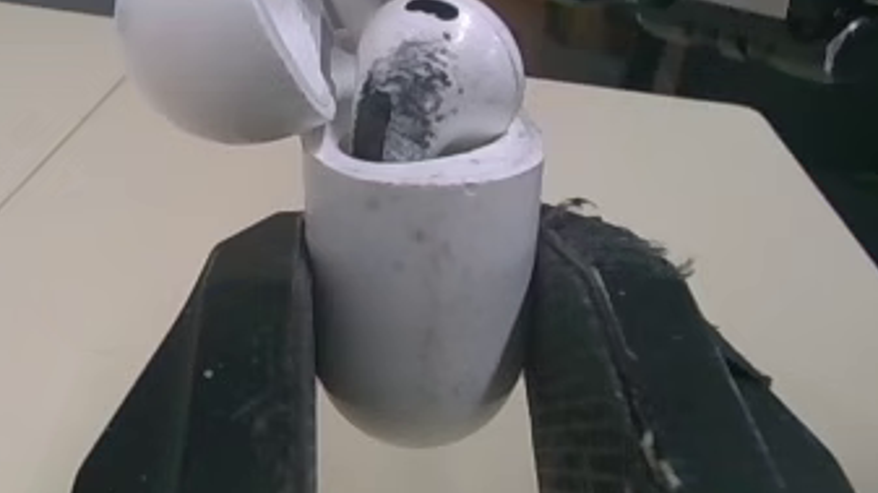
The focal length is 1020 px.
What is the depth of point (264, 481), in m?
0.06
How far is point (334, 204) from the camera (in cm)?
8.1
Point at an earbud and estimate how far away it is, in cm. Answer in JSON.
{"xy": [441, 69], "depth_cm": 8.0}
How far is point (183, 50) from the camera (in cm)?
8.1
